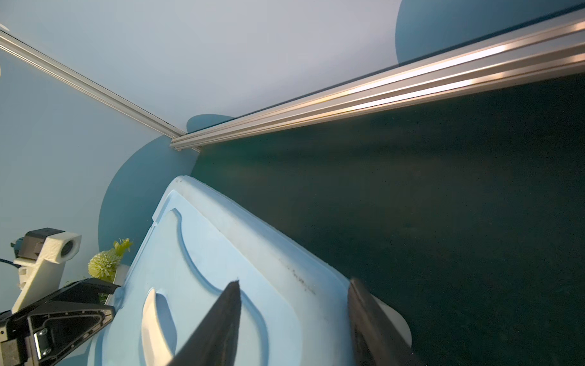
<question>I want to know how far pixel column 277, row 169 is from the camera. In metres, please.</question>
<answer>0.463 metres.</answer>
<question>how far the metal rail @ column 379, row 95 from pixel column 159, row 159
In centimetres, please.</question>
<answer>76.7 centimetres.</answer>
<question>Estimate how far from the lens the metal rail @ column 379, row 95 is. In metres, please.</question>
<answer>0.244 metres.</answer>
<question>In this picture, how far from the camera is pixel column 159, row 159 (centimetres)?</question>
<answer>75.3 centimetres.</answer>
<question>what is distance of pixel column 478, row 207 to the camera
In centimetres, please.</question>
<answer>22.1 centimetres.</answer>
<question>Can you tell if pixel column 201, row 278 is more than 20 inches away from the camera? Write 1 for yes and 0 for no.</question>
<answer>0</answer>
